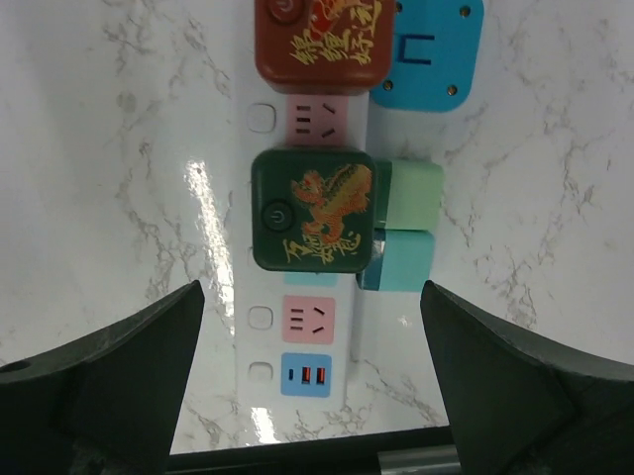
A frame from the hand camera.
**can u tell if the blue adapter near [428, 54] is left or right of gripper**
Right

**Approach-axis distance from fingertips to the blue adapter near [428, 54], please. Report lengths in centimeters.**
13.3 centimeters

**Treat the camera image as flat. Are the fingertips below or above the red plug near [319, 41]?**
Below

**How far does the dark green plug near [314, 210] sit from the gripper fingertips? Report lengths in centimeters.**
4.1 centimeters

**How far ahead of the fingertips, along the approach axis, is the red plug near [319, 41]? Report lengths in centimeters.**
7.8 centimeters

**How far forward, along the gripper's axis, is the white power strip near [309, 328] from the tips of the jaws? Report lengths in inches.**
1.6 inches

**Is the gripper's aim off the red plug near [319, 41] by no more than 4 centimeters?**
No

